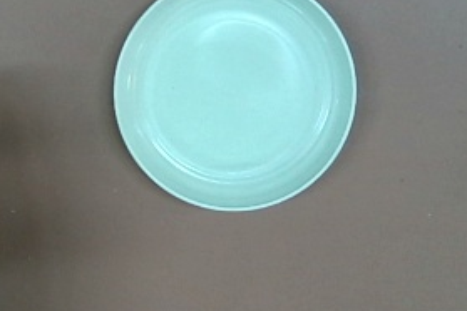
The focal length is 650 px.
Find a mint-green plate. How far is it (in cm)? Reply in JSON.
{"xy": [236, 89], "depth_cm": 55.0}
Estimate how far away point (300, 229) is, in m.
0.57
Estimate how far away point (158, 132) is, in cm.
55.3
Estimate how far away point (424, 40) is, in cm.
54.8
